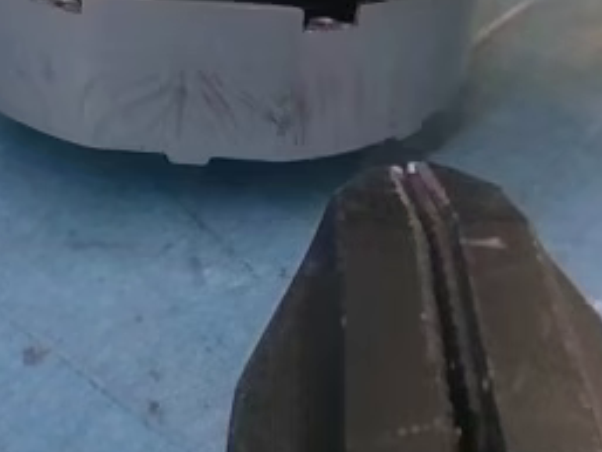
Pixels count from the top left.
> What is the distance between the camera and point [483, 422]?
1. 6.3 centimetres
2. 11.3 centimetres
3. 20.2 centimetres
1
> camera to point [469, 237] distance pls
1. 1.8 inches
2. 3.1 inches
2
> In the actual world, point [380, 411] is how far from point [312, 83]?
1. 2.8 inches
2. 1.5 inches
1
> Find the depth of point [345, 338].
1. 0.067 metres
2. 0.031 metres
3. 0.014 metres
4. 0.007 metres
1
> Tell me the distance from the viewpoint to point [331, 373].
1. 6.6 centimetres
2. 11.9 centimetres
1
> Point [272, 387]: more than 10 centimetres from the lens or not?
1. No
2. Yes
1
